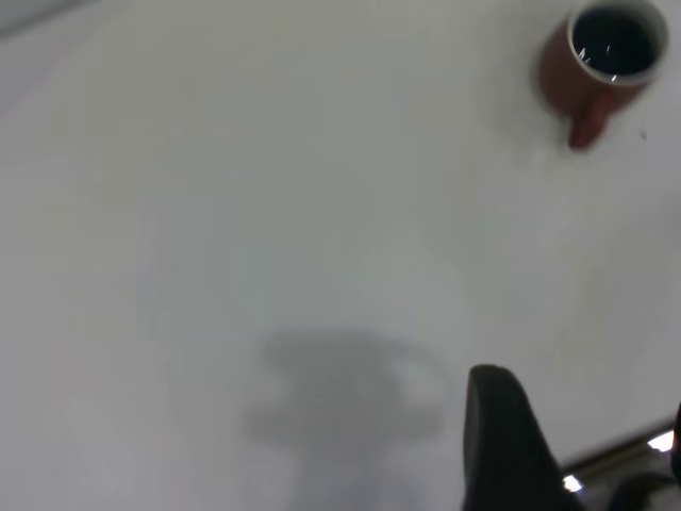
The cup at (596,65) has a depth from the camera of five hundred fifty-nine millimetres.
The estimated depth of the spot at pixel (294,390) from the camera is five hundred seventy-five millimetres.
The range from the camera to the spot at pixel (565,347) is five hundred sixty-seven millimetres.
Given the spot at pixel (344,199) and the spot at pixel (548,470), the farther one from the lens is the spot at pixel (344,199).
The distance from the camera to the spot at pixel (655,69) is five hundred eighteen millimetres.
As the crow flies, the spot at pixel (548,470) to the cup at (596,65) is five hundred forty-one millimetres.
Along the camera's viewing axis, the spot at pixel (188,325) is five hundred eighty-six millimetres out.
